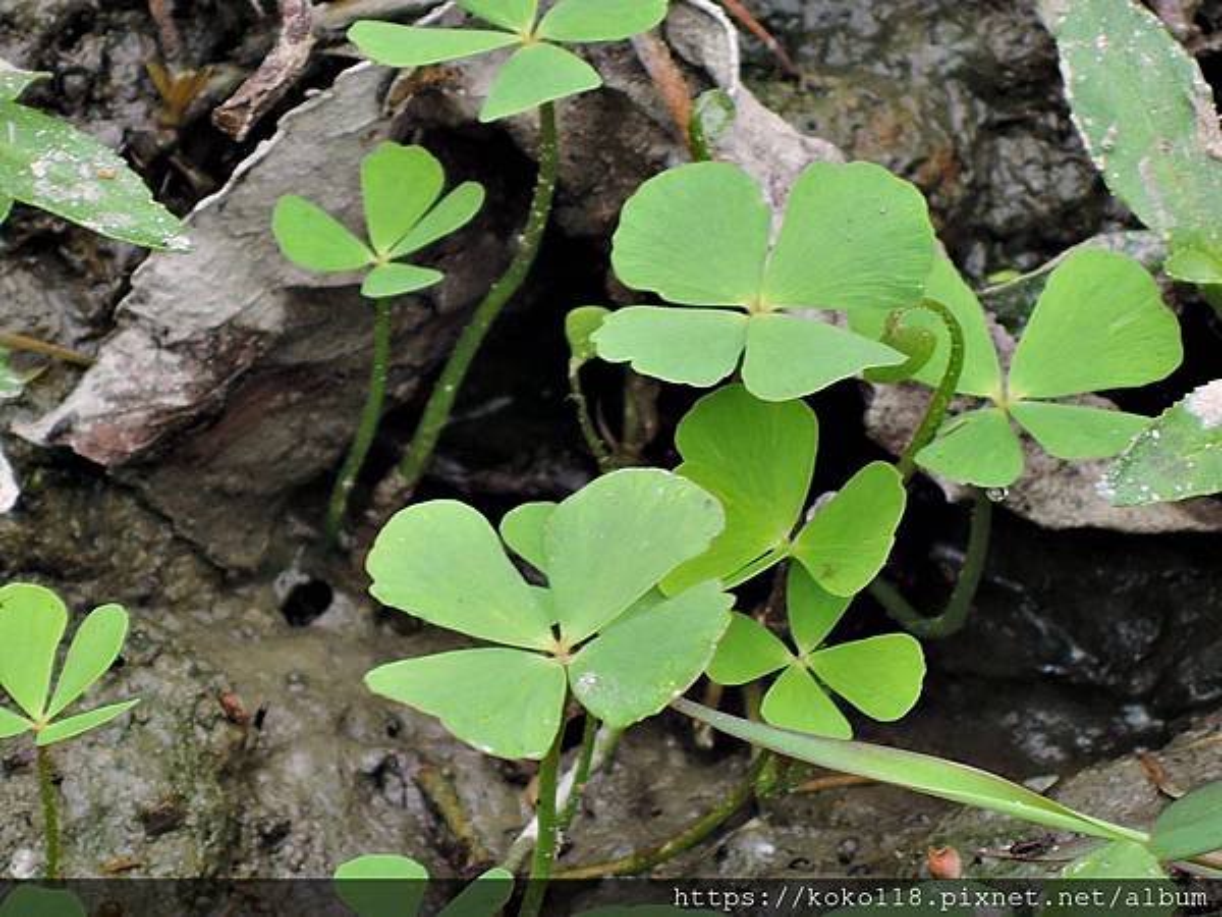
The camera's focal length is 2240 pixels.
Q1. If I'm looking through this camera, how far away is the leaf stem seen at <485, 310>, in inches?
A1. 8.1 inches.

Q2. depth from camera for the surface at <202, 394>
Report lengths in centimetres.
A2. 20.8 centimetres.

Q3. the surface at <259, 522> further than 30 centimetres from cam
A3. No.

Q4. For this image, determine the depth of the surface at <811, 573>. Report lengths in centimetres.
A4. 18.0 centimetres.

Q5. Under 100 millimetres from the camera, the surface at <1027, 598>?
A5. No.

